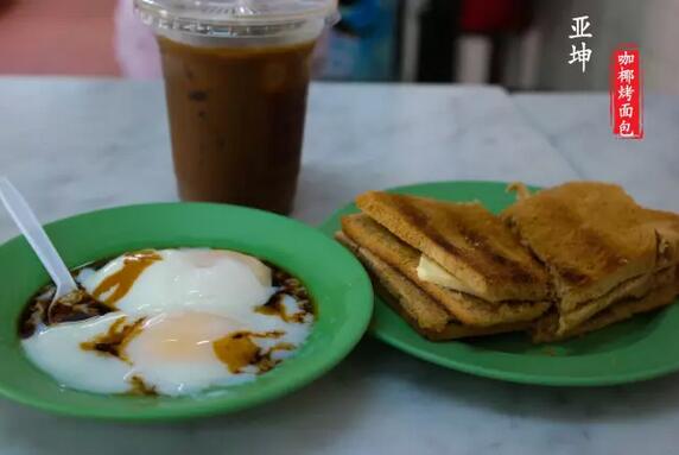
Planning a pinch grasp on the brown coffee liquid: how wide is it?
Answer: 8.2 centimeters
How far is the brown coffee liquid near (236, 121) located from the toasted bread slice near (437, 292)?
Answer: 15.6 centimeters
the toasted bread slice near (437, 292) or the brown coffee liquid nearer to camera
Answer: the toasted bread slice
